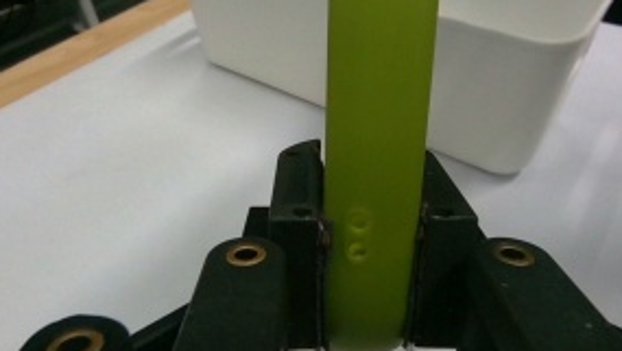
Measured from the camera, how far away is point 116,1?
2035 mm

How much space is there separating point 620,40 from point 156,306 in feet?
1.317

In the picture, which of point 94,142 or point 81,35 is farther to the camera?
point 81,35

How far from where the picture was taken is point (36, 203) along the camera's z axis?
0.947 feet

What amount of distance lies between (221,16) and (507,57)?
0.662ft

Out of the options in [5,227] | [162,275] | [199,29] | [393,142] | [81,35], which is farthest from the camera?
[81,35]

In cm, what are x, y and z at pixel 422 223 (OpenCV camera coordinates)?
(1.8, 0.8, 7.8)

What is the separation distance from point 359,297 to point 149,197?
0.232 metres

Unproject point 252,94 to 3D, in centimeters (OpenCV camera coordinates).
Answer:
(-4.4, -6.1, 35.6)

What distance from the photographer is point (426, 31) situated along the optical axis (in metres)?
0.067

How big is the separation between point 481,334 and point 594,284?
0.196 m

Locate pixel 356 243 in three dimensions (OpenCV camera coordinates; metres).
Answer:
(0.008, 0.011, 0.078)

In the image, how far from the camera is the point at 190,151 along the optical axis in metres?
0.314

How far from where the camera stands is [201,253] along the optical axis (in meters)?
0.255

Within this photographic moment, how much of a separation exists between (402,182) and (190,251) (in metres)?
0.202

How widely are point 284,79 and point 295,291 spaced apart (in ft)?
0.899

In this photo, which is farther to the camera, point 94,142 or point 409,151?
point 94,142

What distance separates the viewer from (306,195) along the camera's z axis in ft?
0.282

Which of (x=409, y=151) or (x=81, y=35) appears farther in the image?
(x=81, y=35)

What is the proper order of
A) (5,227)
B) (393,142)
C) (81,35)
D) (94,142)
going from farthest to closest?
(81,35) → (94,142) → (5,227) → (393,142)

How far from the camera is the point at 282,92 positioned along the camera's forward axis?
0.357m

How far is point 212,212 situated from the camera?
10.86 inches

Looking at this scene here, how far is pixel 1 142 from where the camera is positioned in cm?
33.4
